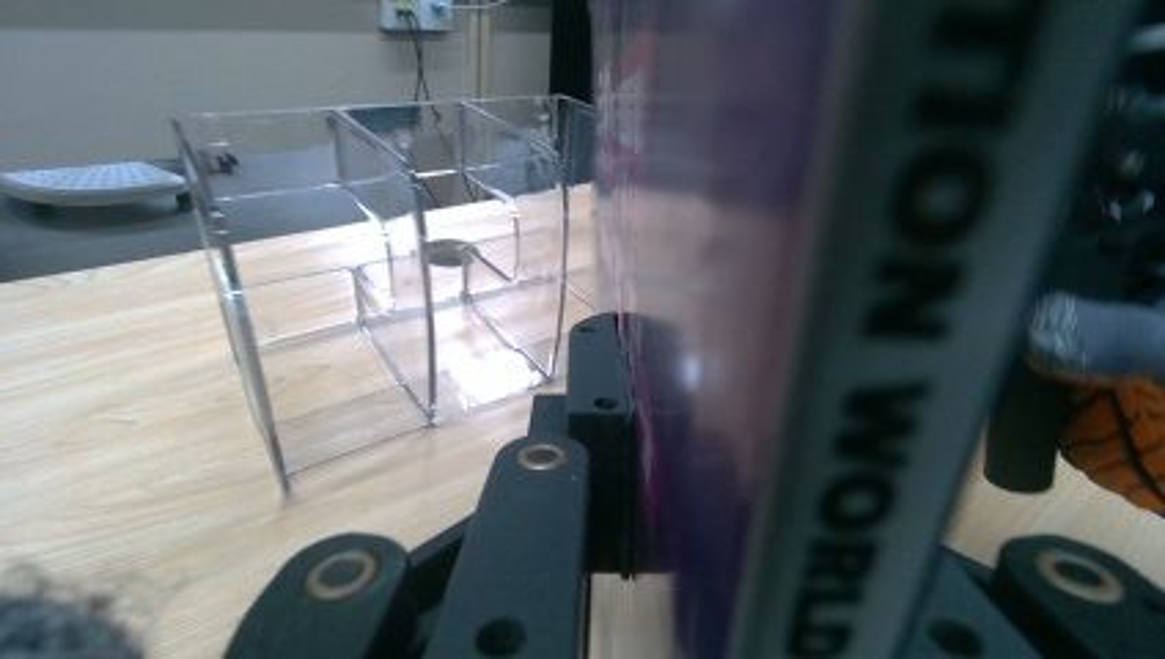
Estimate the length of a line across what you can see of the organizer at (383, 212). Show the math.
Real size ≈ 19.2 cm
Edge pixels: (379, 108), (456, 414)
Size in the image = √((456 - 379)² + (414 - 108)²) = 316 px
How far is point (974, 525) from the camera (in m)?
0.320
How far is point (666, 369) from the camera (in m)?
0.073
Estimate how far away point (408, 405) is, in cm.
34.7
